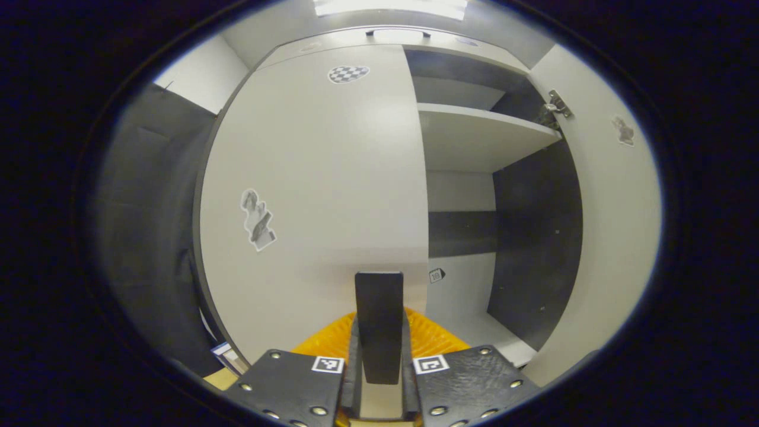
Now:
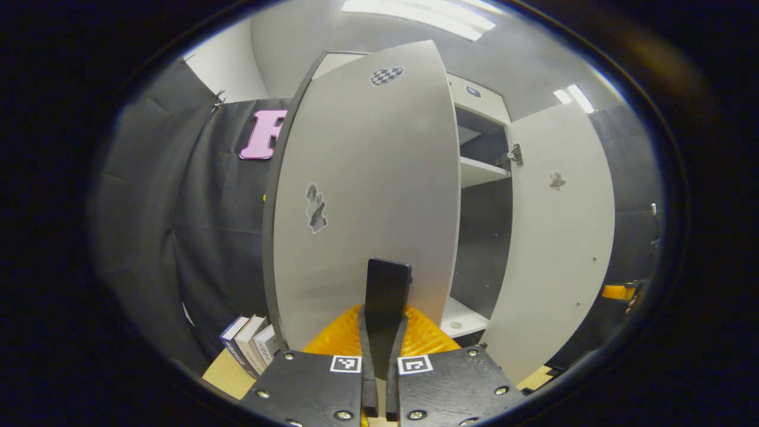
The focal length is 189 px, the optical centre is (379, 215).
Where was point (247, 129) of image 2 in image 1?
hidden
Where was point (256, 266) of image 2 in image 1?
hidden
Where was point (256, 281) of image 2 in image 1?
hidden
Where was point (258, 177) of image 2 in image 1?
hidden
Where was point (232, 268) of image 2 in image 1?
hidden
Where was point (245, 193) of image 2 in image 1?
hidden
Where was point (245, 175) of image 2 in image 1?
hidden
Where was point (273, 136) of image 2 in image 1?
hidden
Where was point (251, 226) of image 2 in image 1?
hidden
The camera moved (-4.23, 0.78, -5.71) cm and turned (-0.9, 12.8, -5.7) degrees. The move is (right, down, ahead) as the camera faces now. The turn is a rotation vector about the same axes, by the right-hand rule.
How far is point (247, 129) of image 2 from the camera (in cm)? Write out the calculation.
Match in image 1: hidden, so can't triangulate
Estimated depth ≈ 67.8 cm
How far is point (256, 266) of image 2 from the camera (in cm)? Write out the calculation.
Match in image 1: hidden, so can't triangulate
Estimated depth ≈ 63.6 cm
